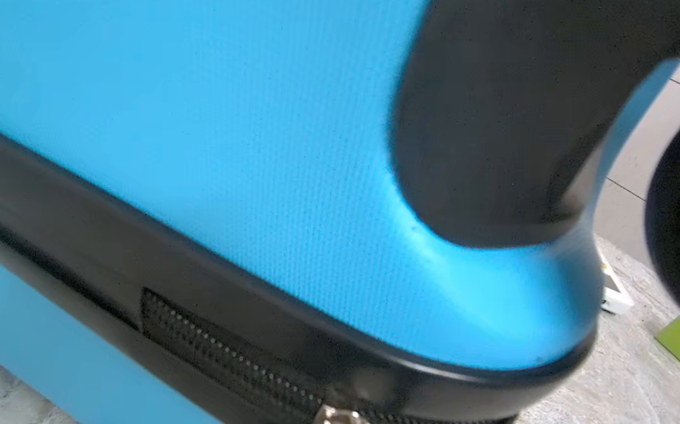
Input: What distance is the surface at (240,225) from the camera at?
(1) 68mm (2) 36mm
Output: (1) 68mm
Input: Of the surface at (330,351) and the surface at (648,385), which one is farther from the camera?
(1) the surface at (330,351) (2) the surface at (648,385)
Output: (2) the surface at (648,385)
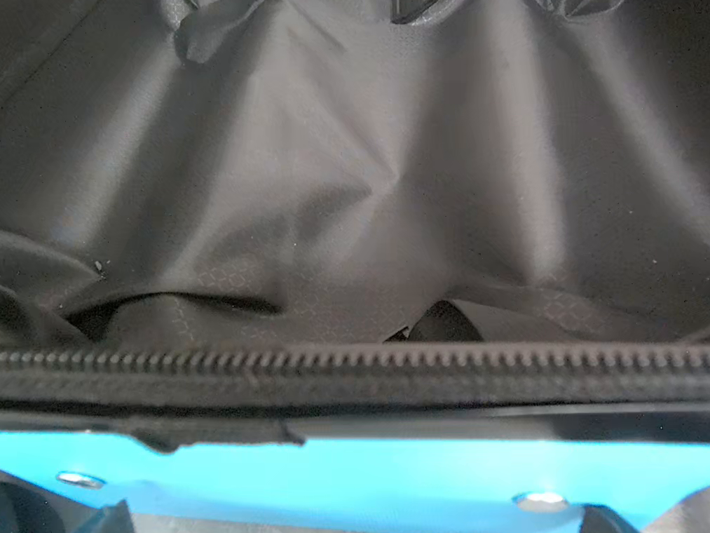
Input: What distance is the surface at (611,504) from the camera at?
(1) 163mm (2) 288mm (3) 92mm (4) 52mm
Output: (3) 92mm
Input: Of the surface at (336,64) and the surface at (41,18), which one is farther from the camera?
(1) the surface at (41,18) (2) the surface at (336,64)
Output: (2) the surface at (336,64)
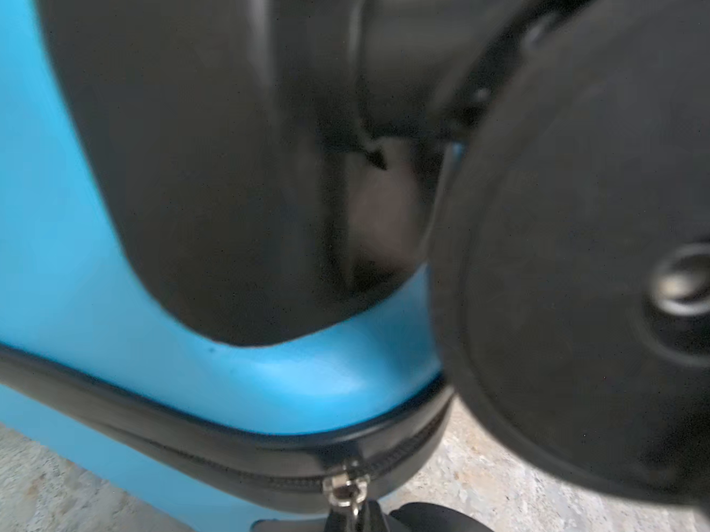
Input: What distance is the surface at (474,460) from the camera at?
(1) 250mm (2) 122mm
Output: (1) 250mm
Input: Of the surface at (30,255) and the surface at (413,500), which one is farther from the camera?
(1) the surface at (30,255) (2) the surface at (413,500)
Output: (2) the surface at (413,500)
